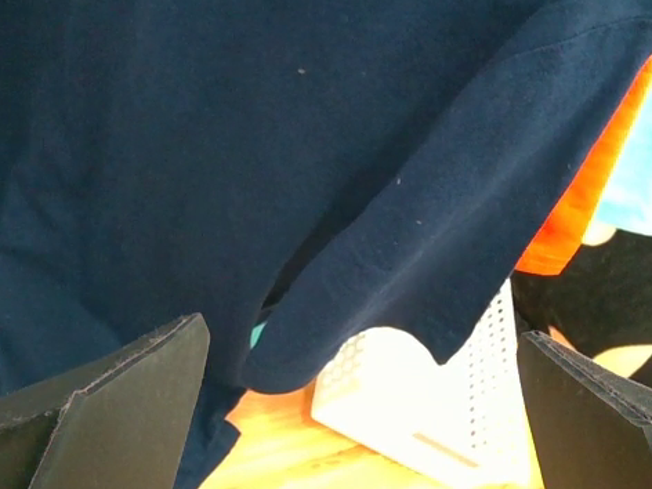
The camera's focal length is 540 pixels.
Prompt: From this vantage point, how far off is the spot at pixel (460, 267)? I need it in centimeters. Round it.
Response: 27

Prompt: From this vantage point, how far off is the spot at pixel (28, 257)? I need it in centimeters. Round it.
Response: 39

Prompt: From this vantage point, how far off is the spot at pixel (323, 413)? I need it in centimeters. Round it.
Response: 47

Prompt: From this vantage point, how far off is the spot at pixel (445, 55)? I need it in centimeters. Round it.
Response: 21

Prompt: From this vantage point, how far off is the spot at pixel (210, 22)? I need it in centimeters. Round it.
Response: 25

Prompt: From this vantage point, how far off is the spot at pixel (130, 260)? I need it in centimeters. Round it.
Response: 36

